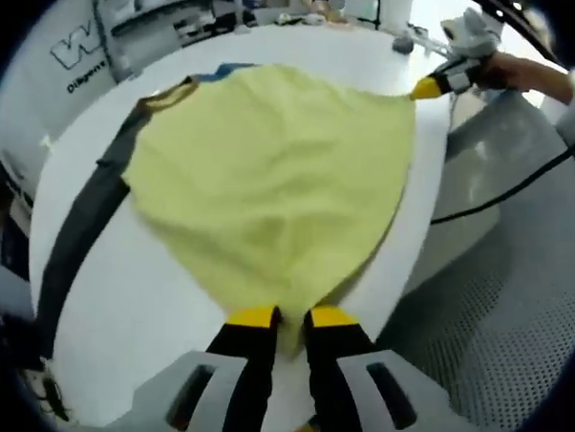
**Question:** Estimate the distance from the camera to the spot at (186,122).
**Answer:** Approximately 20.7 cm.

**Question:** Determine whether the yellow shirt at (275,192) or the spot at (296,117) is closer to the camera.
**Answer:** The yellow shirt at (275,192).

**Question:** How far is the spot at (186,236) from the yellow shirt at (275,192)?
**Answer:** Approximately 7.9 cm.

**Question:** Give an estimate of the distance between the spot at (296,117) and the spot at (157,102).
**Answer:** Approximately 23.5 cm.

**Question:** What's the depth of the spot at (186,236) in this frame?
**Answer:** Approximately 14.7 cm.

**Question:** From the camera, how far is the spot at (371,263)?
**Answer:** Approximately 13.6 cm.

